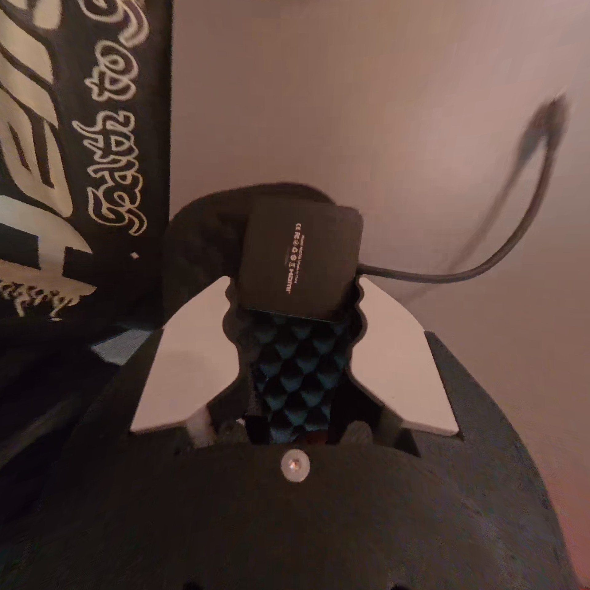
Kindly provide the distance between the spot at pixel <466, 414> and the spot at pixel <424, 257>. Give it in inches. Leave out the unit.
4.7
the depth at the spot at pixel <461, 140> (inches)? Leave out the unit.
6.1
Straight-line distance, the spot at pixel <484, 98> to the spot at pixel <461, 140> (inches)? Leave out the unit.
1.1
